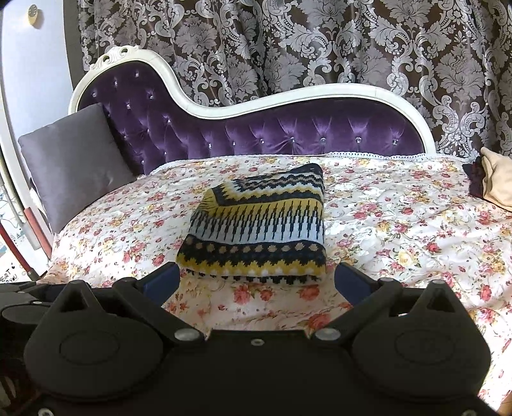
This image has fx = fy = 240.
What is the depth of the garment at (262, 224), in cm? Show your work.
Actual size ≈ 18.2 cm
Opposite edges: (190, 226), (323, 223)
Apparent size = √((323 - 190)² + (226 - 223)²) = 133 px
Depth = focal length · actual size / apparent size = 240 · 18.2 / 133 = 32.8 cm
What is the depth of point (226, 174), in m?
0.610
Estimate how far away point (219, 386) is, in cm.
4.0
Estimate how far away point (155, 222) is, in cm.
45.3
